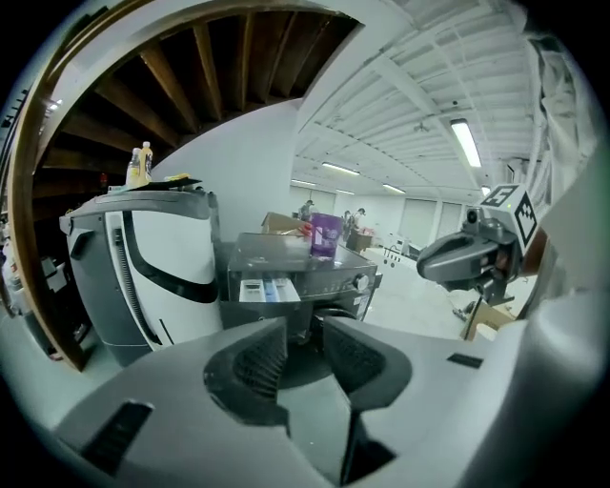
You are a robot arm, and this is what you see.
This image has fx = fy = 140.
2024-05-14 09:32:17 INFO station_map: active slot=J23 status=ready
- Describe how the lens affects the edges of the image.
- Strong fisheye curvature with dark corners
- please estimate depth for the spot at (218, 180)
A rough figure will do.
- 144 cm
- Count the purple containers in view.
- One
- Compute the depth of the drawer near (269, 289) in camera coordinates. A rough figure will do.
- 44 cm
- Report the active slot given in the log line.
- J23
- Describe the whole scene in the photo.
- A wide fisheye view looks past a gripper's dark jaws into a large white room with a wooden staircase at the upper left. A grey and white machine with bottles on top stands on the left, next to a dark appliance with an open drawer and a purple container on top. On the right is another robotic gripper with black and white square markers, and people are visible in the background.
